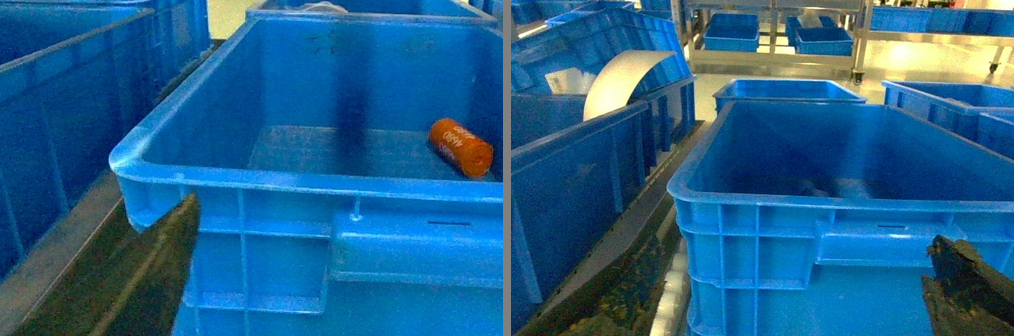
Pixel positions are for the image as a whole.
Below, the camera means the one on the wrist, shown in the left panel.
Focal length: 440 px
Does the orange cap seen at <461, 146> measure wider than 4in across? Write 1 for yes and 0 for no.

0

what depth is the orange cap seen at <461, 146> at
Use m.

0.504m

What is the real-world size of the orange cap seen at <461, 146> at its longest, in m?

0.087m

